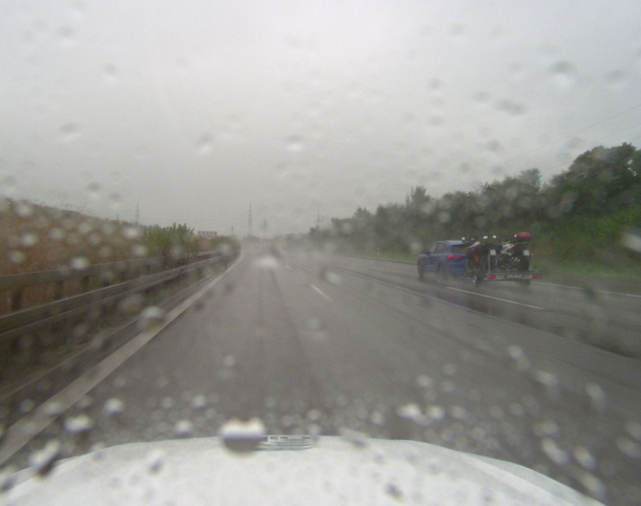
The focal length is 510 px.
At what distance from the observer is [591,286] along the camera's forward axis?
1529 cm

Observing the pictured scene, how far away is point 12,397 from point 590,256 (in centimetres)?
2934

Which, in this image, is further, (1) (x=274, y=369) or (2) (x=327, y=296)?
(2) (x=327, y=296)

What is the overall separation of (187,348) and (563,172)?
35771mm

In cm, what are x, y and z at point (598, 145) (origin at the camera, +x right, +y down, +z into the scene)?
(1555, -611, 3141)

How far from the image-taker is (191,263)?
66.8ft

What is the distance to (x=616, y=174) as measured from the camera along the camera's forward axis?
31899 mm

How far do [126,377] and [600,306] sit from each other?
1061 centimetres

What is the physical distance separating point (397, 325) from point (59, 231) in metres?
5.99

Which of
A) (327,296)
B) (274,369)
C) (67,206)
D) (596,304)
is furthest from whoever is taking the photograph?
(327,296)

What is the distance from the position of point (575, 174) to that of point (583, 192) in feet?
8.28

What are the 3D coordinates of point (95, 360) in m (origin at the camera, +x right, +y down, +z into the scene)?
(-3.01, 1.41, 6.52)

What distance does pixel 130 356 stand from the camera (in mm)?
6935

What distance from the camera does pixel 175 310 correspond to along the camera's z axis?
11.8 metres

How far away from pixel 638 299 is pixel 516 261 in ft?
11.3

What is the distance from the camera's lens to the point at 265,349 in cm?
743

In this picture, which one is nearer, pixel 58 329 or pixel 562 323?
pixel 58 329

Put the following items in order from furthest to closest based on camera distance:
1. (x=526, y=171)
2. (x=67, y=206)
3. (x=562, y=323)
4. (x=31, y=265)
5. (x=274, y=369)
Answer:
1. (x=526, y=171)
2. (x=562, y=323)
3. (x=67, y=206)
4. (x=31, y=265)
5. (x=274, y=369)

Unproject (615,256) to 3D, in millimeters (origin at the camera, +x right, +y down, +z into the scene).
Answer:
(14195, 141, 27266)

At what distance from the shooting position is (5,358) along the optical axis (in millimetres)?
5246

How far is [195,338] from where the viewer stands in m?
8.31

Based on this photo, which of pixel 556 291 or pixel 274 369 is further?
pixel 556 291

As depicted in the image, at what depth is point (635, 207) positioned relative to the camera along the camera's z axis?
96.5 feet
